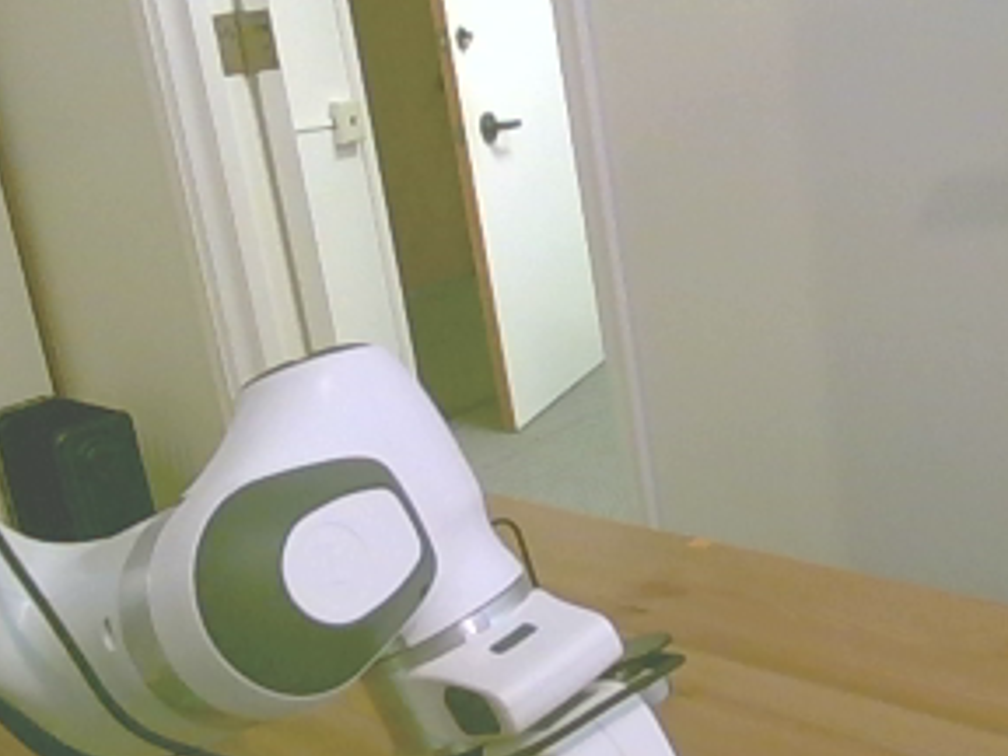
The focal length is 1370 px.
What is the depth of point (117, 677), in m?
0.52
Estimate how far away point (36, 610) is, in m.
0.55
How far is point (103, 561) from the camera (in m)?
0.55
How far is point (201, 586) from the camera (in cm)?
49.6
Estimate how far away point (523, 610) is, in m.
0.61
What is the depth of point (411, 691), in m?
0.59
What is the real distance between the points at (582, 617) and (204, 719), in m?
0.16
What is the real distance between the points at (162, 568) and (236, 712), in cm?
6.1
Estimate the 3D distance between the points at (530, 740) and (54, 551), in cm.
21.6
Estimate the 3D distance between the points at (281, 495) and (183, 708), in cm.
8.9
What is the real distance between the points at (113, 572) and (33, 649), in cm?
5.1
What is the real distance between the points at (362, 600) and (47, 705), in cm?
14.0
